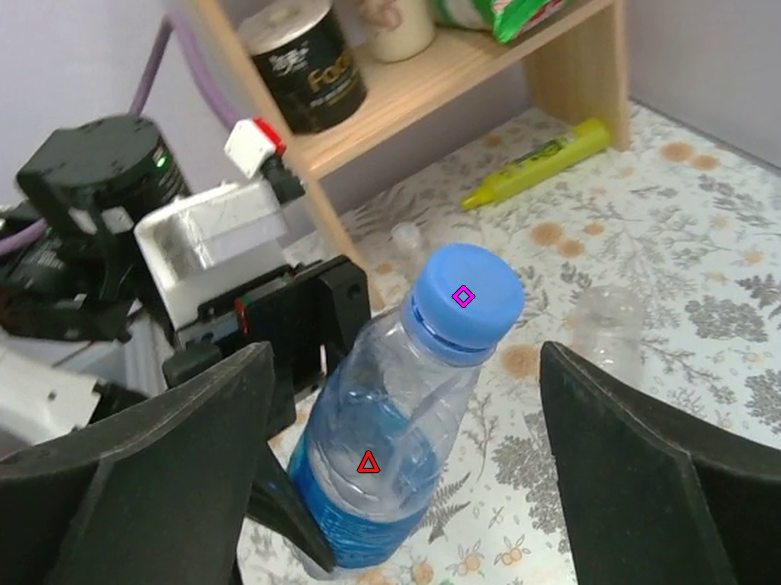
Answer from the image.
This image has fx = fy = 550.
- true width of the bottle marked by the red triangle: 0.051 m
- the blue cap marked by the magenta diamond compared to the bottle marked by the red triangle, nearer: the blue cap
